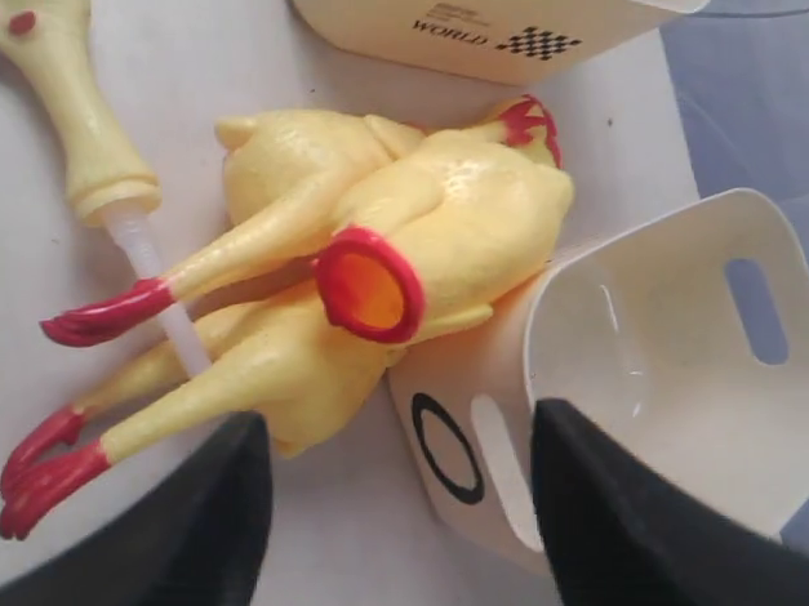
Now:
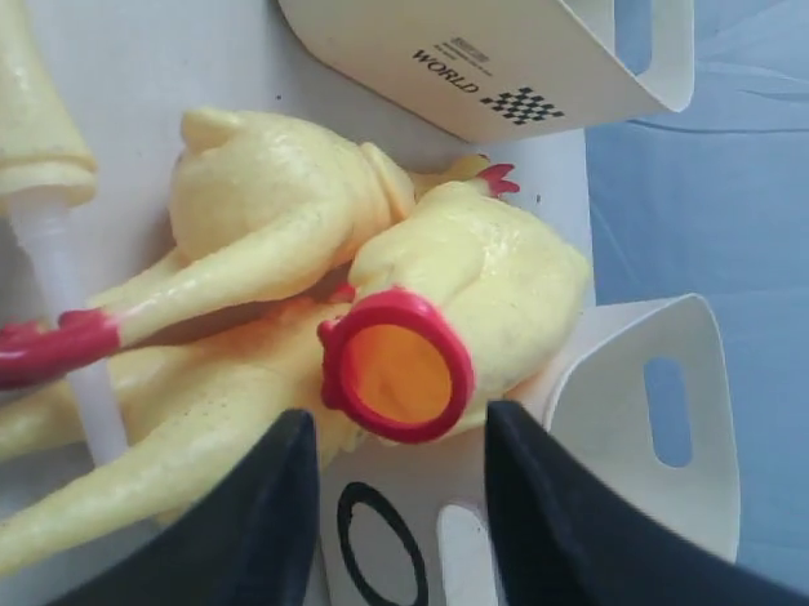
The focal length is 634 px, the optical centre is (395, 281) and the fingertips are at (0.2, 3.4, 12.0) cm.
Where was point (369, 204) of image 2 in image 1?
[370, 165]
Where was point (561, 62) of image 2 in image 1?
out of view
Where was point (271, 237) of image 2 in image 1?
[278, 207]
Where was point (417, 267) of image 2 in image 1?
[371, 206]
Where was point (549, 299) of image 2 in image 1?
[508, 214]
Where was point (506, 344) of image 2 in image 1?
[457, 256]
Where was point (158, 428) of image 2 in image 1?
[222, 356]
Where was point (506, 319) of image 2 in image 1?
[460, 236]
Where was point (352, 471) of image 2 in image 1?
[413, 384]
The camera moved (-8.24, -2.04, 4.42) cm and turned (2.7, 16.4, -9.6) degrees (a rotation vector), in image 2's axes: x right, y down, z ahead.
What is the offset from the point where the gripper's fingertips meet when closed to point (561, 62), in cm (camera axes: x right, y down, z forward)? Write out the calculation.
Match in image 1: out of view, so can't triangulate
Depth ~ 31.9 cm
Right of the camera = (x - centre x) * depth / focal length = (561 - 395) * 31.9 / 634 = 8.4 cm
Down from the camera = (y - centre y) * depth / focal length = (62 - 281) * 31.9 / 634 = -11.0 cm
From the fingertips = (right, down, depth) - fingertips = (8.4, -11.0, 31.9) - (0.2, 3.4, 12.0) = (8.2, -14.4, 19.9) cm
Between the fingers? no
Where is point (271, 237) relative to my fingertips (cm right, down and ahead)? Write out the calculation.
Match in image 1: (278, 207)
Lens distortion: small
Without the rotation = (278, 207) rotated by (-2.7, -16.4, 9.6) degrees = (90, 195)
Shift in x = 90 - 271 = -181 px
Pixels from centre = 90 - 395 = -305 px
Depth = (focal length * move right - pixels from centre * move ahead) / shift = (634 * (-8.24) - (-305) * 4.42) / (-181) = (-5224.16 - (-1348.1)) / (-181) = -3876.06 / (-181) = 21.4 cm
Right of the camera = (x - centre x) * depth / focal length = (271 - 395) * 21.4 / 634 = -4.2 cm
Down from the camera = (y - centre y) * depth / focal length = (237 - 281) * 21.4 / 634 = -1.5 cm
From the fingertips = (right, down, depth) - fingertips = (-4.2, -1.5, 21.4) - (0.2, 3.4, 12.0) = (-4.4, -4.9, 9.4) cm
Between the fingers? no
